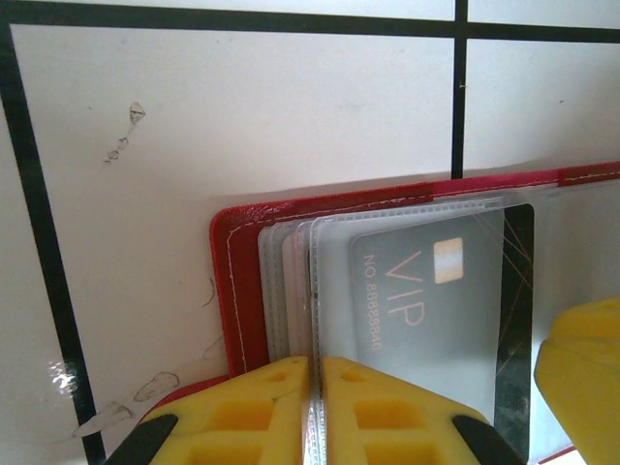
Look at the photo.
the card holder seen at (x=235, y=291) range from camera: 0.09 m.
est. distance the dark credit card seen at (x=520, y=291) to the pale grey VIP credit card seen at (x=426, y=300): 0.03 m.
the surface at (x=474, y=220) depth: 0.10 m.
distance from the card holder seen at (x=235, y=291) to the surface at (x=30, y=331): 0.04 m.
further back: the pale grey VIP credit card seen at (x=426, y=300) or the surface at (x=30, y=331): The pale grey VIP credit card seen at (x=426, y=300).
